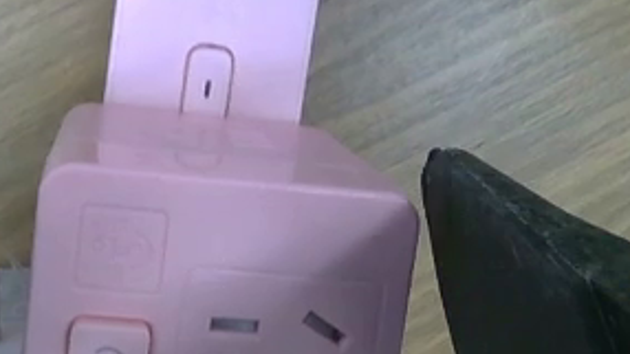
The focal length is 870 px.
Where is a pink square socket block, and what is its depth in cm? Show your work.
Position in the image: (223, 267)
Edge pixels: (34, 314), (400, 351)
Size in pixels = sqrt((400 - 34)**2 + (351 - 314)**2) = 368 px
Physical size ~ 5.6 cm
Depth = focal length * physical size / size in pixels = 870 * 5.6 / 368 = 13.2 cm
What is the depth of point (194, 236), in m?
0.127
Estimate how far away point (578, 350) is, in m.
0.087
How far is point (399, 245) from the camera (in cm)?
13.1
